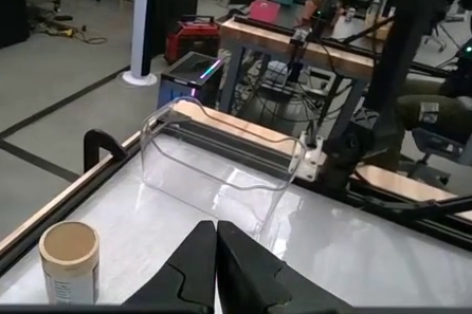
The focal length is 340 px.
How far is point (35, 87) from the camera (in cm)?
267.7
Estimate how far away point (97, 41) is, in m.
3.630
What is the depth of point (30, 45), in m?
3.288
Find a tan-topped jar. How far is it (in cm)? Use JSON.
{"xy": [71, 262], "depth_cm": 33.4}
